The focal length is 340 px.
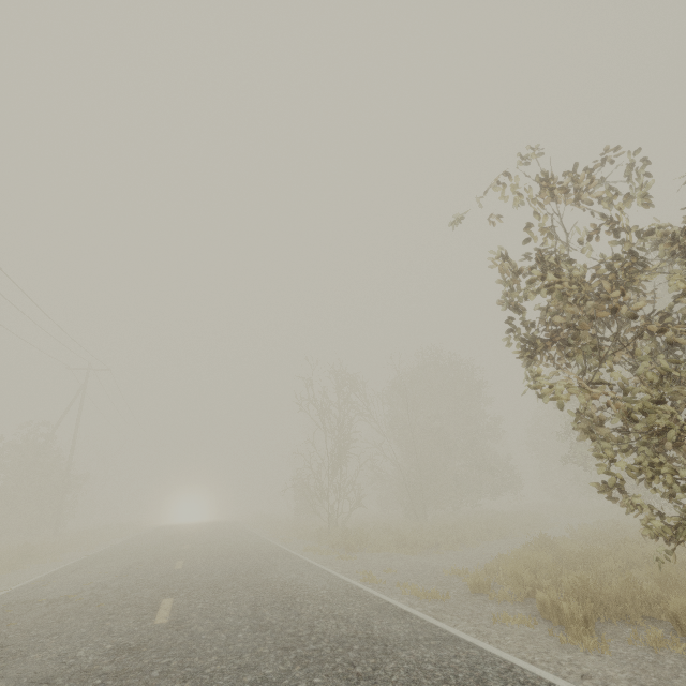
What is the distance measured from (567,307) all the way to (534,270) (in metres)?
0.54

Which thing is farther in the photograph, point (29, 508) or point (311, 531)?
point (29, 508)

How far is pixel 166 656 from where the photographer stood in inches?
149

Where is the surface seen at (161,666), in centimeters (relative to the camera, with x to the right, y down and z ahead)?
(-188, 335, 355)

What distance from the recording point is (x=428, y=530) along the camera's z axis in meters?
17.2

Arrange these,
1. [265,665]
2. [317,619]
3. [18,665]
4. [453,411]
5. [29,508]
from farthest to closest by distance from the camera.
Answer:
1. [453,411]
2. [29,508]
3. [317,619]
4. [18,665]
5. [265,665]

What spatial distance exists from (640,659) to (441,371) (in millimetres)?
27244

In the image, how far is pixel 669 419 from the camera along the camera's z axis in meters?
3.64

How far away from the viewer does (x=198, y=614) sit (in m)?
5.20

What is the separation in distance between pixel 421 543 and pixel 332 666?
41.0 feet

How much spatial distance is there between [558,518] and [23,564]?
3225cm

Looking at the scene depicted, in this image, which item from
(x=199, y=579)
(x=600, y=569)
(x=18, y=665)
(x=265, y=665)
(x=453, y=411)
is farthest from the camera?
(x=453, y=411)

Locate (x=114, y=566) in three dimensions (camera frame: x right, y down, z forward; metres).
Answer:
(-6.73, 6.57, 10.09)

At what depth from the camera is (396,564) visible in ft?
33.0

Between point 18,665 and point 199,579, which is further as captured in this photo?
point 199,579

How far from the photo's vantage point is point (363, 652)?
12.5 feet

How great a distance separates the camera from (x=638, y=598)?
5.40 m

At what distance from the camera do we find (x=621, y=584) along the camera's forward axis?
526 cm

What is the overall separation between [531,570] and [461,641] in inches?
153

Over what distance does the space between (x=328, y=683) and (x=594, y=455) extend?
11.6 feet

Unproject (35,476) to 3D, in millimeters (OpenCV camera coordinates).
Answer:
(-20326, 8833, 22703)

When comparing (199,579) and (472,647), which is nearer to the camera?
(472,647)
